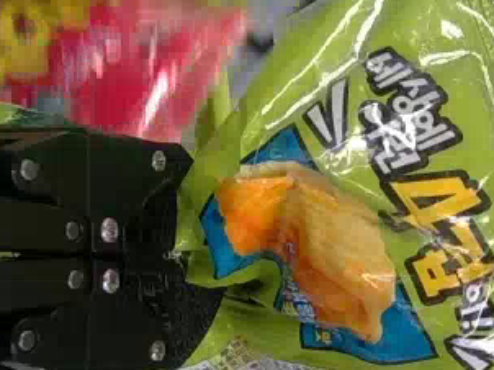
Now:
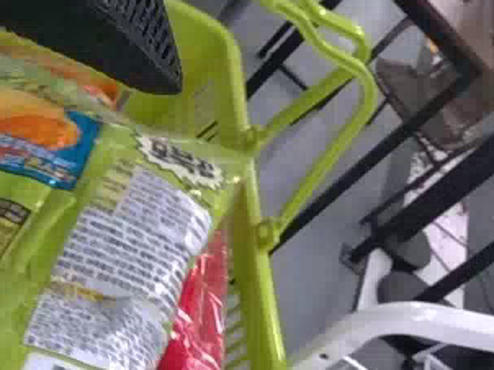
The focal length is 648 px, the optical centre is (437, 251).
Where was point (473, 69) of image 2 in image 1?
out of view
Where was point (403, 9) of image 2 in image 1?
out of view
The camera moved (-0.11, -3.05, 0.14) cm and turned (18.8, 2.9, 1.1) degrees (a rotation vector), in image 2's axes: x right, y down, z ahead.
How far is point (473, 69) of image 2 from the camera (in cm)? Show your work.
In image 1: out of view, so can't triangulate
Depth ≈ 135.9 cm
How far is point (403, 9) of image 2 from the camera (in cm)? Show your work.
In image 1: out of view, so can't triangulate
Depth ≈ 130.4 cm
